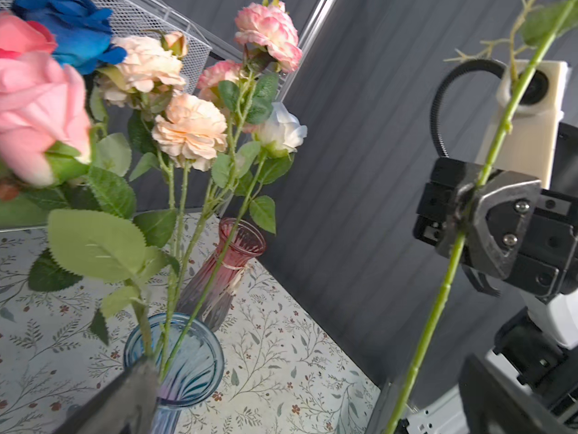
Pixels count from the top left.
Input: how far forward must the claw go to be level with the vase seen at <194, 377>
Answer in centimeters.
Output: 15.8 cm more.
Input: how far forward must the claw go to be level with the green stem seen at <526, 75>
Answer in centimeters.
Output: 12.5 cm more.
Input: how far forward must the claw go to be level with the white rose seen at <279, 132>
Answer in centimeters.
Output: 30.7 cm more.
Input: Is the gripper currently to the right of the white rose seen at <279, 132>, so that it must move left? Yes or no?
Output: Yes
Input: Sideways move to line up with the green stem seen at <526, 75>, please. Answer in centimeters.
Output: Should be 12.8 cm to the right.
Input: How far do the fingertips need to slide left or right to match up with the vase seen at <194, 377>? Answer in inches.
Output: From here, 4.8 in to the left.
